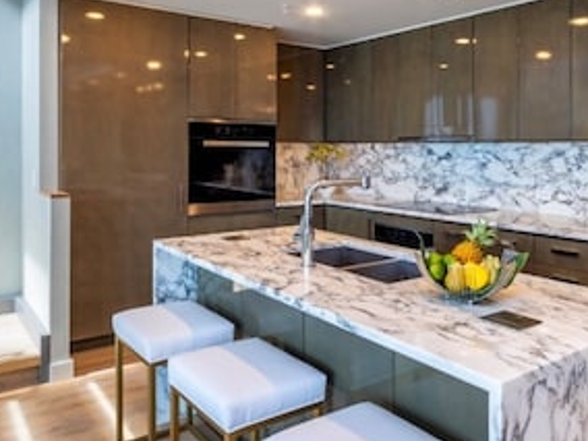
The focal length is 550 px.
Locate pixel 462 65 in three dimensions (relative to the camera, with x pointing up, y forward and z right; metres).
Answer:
(1.11, 3.77, 1.21)

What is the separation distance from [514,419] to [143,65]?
3255 millimetres

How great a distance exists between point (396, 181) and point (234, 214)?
5.10 feet

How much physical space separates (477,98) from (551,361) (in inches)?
111

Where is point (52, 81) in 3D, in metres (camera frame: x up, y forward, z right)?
(0.85, 3.39, -1.44)

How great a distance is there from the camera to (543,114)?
327 centimetres

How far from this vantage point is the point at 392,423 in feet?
4.85

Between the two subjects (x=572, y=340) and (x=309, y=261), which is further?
(x=309, y=261)

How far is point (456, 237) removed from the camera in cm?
362

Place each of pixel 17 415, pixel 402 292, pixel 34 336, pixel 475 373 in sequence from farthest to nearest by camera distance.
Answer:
pixel 34 336
pixel 17 415
pixel 402 292
pixel 475 373

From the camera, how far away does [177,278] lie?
2.82 m

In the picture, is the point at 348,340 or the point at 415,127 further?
the point at 415,127

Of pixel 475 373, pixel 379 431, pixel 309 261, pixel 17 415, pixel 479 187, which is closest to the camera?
pixel 475 373

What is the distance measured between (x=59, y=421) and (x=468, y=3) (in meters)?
3.33

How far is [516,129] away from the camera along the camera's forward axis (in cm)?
343

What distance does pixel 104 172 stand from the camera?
3.61m

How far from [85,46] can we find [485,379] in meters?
3.20

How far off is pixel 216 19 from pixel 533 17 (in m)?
2.18

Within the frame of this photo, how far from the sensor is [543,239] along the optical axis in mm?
3070

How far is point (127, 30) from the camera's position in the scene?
359 cm

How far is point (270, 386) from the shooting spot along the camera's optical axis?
174 centimetres

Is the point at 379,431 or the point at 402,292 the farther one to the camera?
the point at 402,292

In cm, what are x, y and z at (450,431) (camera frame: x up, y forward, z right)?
(-55, 151, 42)
